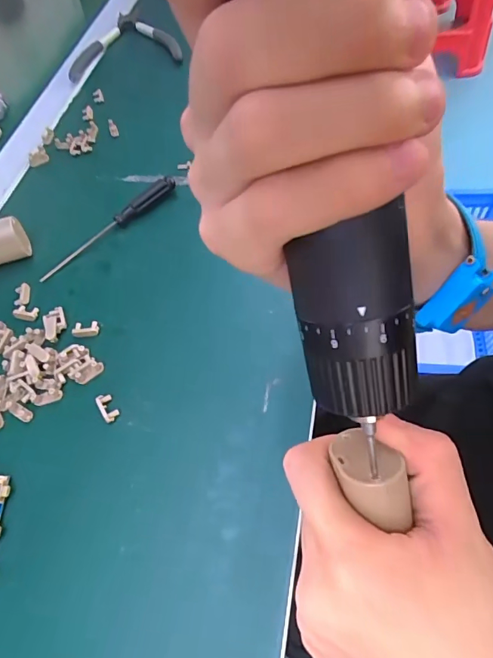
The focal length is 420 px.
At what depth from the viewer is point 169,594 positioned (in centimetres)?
22.5

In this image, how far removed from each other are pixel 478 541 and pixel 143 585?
0.165 m

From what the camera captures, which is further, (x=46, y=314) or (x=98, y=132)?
(x=98, y=132)

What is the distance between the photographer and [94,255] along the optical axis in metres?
0.336

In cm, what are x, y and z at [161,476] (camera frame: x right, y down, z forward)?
(-5.0, 8.6, 25.0)

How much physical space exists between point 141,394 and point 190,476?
63 mm

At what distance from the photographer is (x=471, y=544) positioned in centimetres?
15.6

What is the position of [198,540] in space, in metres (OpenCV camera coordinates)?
(-0.026, 0.114, 0.232)

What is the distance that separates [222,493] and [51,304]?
188 mm

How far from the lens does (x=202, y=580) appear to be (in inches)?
8.90

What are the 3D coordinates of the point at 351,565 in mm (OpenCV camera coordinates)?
(35, 78, 144)

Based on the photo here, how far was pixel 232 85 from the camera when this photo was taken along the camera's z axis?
3.62 inches

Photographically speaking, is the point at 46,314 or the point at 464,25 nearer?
the point at 46,314

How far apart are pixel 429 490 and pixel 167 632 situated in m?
0.155

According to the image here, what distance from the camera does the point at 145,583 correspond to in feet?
0.745

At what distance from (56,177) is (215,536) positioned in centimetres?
34.0

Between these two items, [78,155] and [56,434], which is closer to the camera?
[56,434]

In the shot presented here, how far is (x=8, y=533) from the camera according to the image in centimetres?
24.2

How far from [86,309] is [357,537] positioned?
242 mm

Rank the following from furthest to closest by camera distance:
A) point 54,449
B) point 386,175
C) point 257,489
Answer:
point 54,449
point 257,489
point 386,175

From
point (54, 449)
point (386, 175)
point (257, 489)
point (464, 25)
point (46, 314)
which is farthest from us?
point (464, 25)

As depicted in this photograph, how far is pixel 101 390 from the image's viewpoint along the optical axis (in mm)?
278

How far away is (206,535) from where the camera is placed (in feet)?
0.764
